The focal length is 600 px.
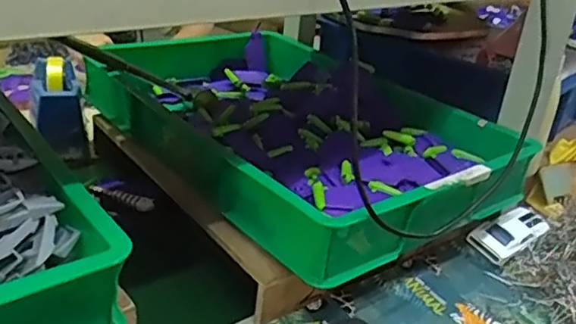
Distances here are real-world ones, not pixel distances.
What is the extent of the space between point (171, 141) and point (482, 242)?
398 millimetres

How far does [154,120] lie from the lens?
72.9 centimetres

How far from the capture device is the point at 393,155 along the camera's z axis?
747 mm

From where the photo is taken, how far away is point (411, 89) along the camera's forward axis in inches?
33.64

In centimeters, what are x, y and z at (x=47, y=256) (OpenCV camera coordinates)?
(-16.8, 6.6, 41.8)

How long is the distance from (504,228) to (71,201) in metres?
0.54

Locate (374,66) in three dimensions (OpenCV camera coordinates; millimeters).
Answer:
(133, -146, 919)

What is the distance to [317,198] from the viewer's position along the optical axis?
67.3 centimetres

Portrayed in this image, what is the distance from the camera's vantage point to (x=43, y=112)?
32.62 inches

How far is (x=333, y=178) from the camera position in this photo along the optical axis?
70.3 cm

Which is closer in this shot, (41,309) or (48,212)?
(41,309)

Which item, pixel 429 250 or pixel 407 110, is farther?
pixel 407 110

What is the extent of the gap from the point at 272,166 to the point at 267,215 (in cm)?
11.9

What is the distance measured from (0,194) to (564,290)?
0.58 metres

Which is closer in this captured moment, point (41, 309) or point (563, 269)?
point (41, 309)

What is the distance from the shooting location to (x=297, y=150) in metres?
0.74

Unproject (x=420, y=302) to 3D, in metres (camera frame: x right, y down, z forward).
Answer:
(0.143, 0.152, 0.650)

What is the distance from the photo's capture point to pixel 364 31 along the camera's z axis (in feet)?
3.19

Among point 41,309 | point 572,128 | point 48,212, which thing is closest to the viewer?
point 41,309

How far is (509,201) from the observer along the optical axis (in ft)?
2.46

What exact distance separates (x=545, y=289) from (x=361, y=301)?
0.22 meters

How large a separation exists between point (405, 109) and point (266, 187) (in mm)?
330

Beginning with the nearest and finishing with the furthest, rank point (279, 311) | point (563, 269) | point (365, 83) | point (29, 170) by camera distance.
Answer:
1. point (29, 170)
2. point (279, 311)
3. point (563, 269)
4. point (365, 83)
